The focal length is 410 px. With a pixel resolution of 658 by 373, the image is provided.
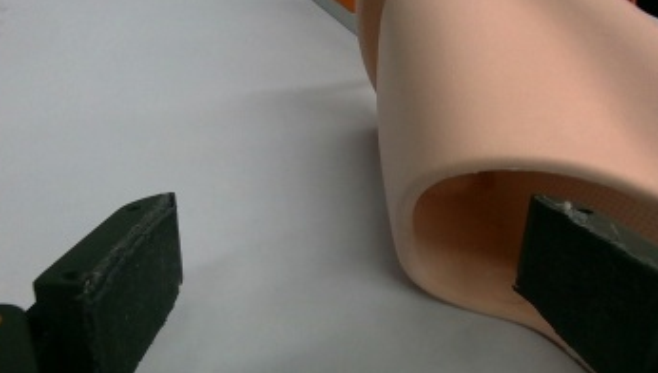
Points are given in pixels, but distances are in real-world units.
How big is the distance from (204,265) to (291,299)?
3.3 centimetres

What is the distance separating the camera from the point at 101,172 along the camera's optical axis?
0.546 ft

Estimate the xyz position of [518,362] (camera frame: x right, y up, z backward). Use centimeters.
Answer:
(6.5, -6.0, -14.3)

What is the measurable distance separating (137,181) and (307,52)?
0.538 ft

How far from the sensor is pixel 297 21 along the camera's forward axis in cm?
32.3

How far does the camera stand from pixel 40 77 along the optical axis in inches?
8.01

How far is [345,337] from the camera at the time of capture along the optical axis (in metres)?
0.136

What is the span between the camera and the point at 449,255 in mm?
160

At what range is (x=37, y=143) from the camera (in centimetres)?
17.0

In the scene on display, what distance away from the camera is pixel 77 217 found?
14.8 cm

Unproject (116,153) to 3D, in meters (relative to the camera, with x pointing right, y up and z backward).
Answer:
(-0.093, 0.015, -0.176)

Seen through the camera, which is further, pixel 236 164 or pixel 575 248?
pixel 236 164

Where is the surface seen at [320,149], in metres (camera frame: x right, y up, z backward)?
(-0.005, 0.019, -0.209)

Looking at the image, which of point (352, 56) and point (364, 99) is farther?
point (352, 56)

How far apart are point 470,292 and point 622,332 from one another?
82mm

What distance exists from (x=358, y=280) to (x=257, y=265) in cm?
3.8

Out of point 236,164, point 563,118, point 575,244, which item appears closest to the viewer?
point 575,244

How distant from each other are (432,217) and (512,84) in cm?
7.3

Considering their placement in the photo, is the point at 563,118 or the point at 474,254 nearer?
the point at 563,118

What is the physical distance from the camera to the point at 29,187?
15.3 centimetres

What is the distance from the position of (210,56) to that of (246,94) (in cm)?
4.6

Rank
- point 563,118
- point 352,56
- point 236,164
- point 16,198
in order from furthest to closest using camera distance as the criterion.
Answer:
point 352,56 → point 236,164 → point 16,198 → point 563,118

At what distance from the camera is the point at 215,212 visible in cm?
16.4
